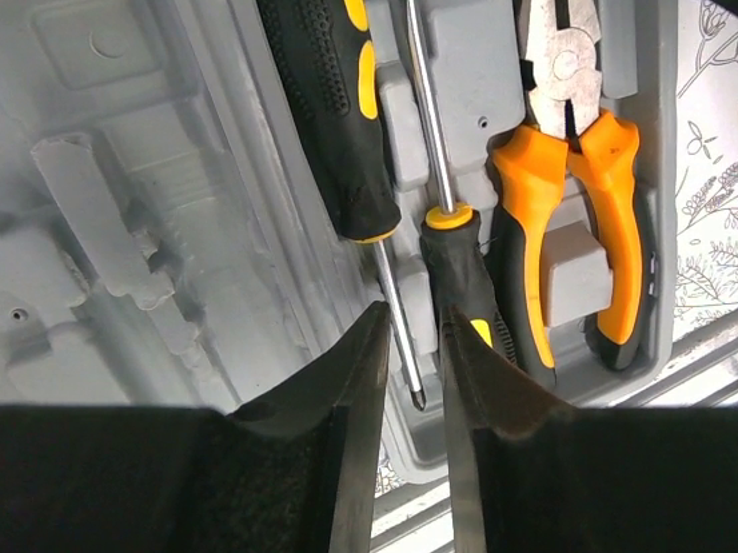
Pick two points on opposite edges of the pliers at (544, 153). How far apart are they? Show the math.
Actual span ~ 4.5 cm
Opposite edges: (493, 154), (637, 152)
Span in the image = sqrt((637 - 493)**2 + (154 - 152)**2) = 144 px
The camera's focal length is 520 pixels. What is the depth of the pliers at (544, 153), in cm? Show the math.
Depth = focal length * actual span / span in the image = 520 * 4.5 / 144 = 16.2 cm
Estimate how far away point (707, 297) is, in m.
0.237
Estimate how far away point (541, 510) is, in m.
0.044
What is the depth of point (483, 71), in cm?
14.2
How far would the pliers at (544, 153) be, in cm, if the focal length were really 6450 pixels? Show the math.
Depth = focal length * actual span / span in the image = 6450 * 4.5 / 144 = 201.6 cm
